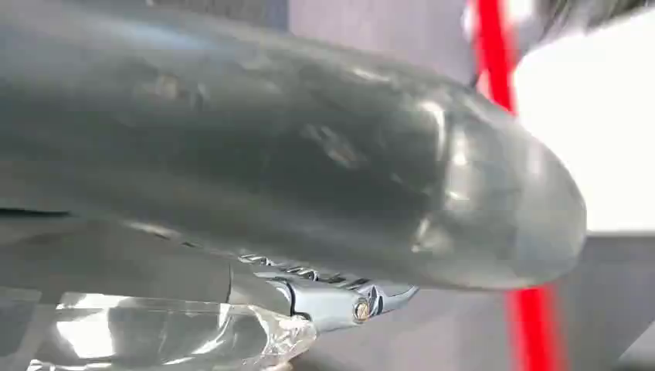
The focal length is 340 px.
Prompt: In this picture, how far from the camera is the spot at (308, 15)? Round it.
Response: About 5 ft.

